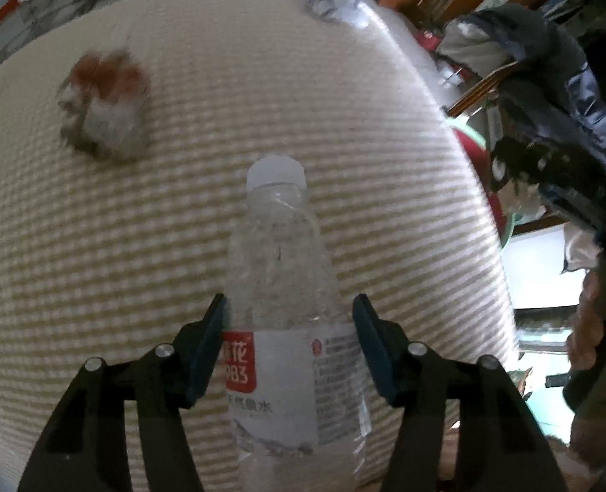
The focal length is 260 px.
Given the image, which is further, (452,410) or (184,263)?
(452,410)

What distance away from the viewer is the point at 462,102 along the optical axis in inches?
19.15

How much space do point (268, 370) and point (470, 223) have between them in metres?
0.22

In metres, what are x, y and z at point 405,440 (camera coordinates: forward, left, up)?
(0.046, -0.025, -0.047)

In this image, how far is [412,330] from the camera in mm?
171

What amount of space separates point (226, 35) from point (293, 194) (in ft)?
0.60

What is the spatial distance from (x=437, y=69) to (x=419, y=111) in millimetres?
2038

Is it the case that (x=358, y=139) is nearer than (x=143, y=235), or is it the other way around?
(x=143, y=235)

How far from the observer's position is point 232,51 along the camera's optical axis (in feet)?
0.55

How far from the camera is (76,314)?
0.365ft

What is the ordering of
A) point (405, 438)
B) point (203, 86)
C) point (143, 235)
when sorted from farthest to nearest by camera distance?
point (203, 86) → point (143, 235) → point (405, 438)

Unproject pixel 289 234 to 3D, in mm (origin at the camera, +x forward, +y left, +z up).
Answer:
(115, 6, 5)

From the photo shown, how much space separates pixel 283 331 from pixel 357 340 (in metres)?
0.03

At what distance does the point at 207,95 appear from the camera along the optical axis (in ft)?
0.51

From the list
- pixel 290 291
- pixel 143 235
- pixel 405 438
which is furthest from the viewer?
pixel 143 235

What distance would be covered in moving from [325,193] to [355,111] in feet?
0.27

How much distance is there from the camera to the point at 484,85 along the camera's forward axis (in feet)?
1.34

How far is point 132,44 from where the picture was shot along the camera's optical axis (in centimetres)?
14.2

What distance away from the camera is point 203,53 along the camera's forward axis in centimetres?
15.9

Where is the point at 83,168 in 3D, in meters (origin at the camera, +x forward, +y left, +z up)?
(0.123, 0.149, 0.051)

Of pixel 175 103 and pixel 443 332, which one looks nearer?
pixel 175 103

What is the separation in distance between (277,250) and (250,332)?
0.04m

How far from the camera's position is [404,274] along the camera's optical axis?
17.6 centimetres
